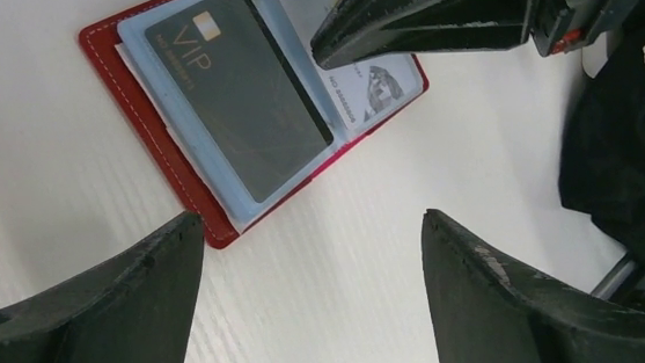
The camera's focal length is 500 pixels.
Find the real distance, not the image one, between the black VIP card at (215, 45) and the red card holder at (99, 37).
0.047 meters
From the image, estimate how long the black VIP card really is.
0.086 meters
